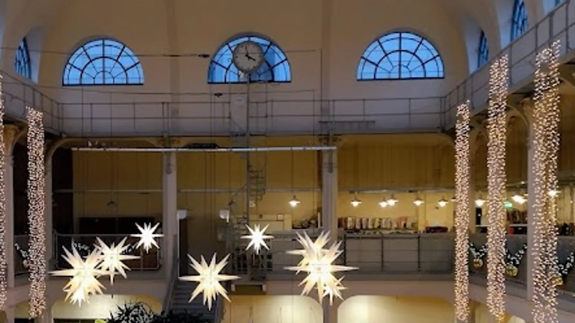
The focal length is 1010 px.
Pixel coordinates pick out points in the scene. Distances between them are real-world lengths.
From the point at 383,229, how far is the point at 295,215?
252 cm

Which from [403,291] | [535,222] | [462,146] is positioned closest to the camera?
[535,222]

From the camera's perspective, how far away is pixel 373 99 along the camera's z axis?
2637cm

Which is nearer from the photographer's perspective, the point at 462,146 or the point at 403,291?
the point at 462,146

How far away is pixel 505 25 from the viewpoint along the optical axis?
877 inches

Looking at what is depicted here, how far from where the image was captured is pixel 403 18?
2608 cm

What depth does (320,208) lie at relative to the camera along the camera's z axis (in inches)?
1087

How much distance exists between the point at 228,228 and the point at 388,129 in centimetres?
473

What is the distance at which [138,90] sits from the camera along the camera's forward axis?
26.1 m

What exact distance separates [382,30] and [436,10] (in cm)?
140

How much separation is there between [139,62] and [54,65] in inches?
87.0

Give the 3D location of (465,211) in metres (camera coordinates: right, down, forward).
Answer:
(3.72, 1.08, 21.78)

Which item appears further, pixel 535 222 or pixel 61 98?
pixel 61 98

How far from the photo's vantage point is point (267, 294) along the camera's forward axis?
25.1 meters

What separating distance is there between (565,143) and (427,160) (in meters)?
4.98

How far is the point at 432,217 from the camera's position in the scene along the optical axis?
28712mm

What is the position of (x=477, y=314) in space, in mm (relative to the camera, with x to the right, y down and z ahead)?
(4975, 4040, 26993)

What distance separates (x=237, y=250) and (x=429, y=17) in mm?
7634

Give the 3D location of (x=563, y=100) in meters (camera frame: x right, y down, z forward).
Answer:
(5.12, -1.11, 19.65)

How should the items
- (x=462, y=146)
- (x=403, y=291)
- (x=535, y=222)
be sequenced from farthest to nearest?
(x=403, y=291) > (x=462, y=146) > (x=535, y=222)

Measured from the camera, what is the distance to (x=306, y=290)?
13163 mm

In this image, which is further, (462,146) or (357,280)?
(357,280)

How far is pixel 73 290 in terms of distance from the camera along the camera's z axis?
11.6 m
